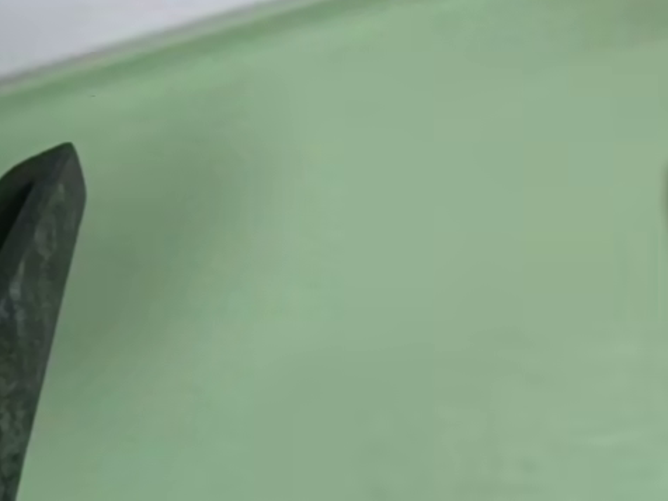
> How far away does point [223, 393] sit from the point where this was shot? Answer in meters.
0.259 m.
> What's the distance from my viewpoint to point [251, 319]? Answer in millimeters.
261 mm.
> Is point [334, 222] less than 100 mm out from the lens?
No.
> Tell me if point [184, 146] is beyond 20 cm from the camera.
Yes.
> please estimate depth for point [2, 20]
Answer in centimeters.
26.3 cm.
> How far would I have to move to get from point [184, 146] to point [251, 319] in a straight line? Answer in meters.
0.054 m.
